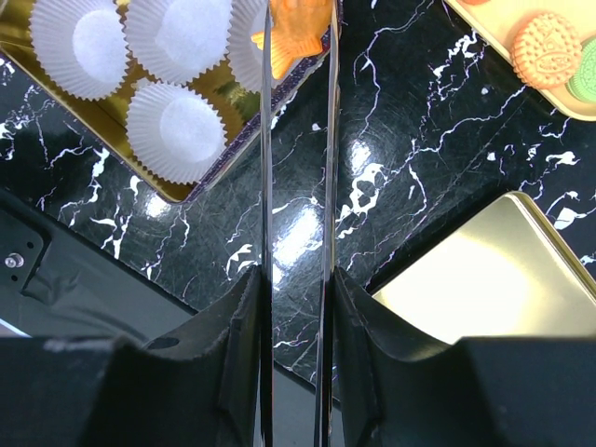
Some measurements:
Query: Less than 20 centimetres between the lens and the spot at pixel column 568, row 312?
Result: No.
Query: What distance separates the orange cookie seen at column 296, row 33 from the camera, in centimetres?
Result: The depth is 19.5 centimetres.
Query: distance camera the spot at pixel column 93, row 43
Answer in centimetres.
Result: Its depth is about 24.5 centimetres.
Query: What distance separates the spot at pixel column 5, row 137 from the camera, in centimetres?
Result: That's 30.3 centimetres.
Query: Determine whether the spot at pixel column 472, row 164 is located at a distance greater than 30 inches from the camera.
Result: No.
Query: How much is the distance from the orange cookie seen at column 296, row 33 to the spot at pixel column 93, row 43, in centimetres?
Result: ~14.8 centimetres
